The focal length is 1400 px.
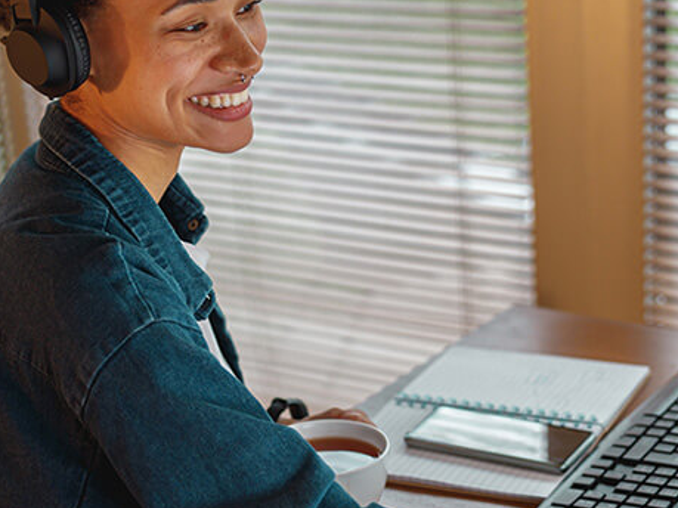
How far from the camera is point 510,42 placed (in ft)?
6.96

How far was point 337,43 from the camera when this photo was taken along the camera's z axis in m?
2.33

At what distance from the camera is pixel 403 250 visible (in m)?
2.39

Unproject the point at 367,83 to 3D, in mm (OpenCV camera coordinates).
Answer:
(47, -282, 2321)

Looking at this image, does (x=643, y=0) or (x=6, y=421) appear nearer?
(x=6, y=421)

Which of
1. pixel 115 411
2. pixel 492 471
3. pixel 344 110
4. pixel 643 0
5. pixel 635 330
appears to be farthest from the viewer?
pixel 344 110

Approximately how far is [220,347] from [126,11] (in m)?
0.41

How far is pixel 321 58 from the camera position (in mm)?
2362

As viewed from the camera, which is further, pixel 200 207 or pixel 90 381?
pixel 200 207

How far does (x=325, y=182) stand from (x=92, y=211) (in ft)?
4.54

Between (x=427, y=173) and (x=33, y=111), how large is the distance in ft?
2.62

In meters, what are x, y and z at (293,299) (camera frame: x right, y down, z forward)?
(-0.08, 0.08, 2.57)

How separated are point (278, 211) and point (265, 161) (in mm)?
93

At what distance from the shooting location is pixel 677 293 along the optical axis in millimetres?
2135

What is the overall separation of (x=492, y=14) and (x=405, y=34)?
18 cm

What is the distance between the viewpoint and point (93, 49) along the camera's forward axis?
3.61 feet

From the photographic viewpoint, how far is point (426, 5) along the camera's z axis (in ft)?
7.20

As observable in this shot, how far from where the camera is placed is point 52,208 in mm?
1062

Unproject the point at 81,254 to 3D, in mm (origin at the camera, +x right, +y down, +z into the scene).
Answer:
(-182, 1, 999)

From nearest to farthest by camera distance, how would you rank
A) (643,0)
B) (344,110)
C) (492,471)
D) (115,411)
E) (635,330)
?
(115,411) < (492,471) < (635,330) < (643,0) < (344,110)

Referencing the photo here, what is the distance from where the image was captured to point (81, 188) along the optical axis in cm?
109

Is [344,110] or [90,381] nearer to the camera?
[90,381]

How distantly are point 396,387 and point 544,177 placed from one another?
0.70m
